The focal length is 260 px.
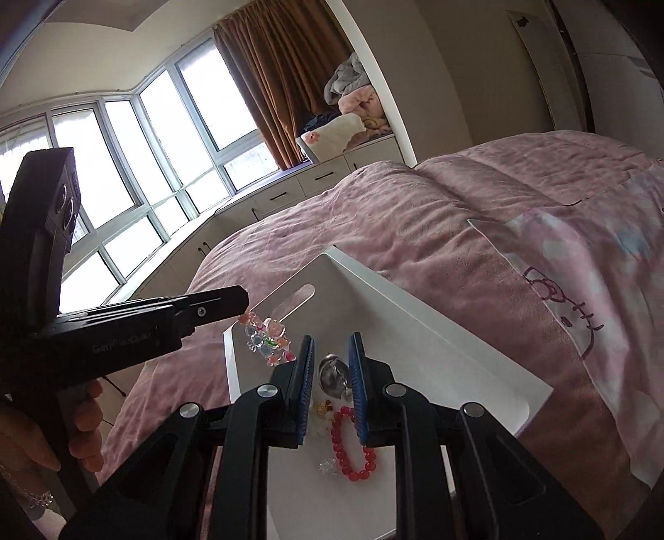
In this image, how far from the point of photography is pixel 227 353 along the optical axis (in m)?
0.266

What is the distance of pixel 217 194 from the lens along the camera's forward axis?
7.642 feet

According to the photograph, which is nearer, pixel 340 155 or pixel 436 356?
pixel 436 356

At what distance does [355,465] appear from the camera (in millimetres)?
192

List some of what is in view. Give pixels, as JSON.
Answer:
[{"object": "silver pendant", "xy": [332, 376]}]

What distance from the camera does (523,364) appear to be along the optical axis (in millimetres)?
163

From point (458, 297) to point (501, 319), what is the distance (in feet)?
0.202

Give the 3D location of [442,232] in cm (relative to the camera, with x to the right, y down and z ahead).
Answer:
(16.0, -6.3, 34.0)

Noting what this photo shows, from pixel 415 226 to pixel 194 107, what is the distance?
251.1cm

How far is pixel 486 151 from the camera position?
2.273 feet

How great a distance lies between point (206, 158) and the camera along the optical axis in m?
2.114

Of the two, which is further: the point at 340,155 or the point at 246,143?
the point at 246,143

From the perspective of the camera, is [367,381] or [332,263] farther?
[332,263]

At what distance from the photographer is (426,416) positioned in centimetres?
6.3

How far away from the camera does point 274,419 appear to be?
7.1 cm

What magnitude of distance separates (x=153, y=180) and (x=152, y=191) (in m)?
0.138

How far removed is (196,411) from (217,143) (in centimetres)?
259.8

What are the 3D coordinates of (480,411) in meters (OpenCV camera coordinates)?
(0.047, 0.042, 0.062)
